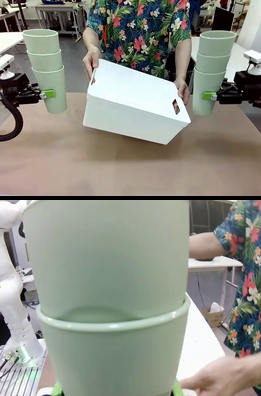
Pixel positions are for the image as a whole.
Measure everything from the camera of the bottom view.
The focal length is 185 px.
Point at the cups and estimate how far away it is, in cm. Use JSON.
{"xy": [108, 315], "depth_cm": 6.5}
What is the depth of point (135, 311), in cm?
6.5
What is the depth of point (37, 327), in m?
2.475
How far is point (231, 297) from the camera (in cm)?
298.4
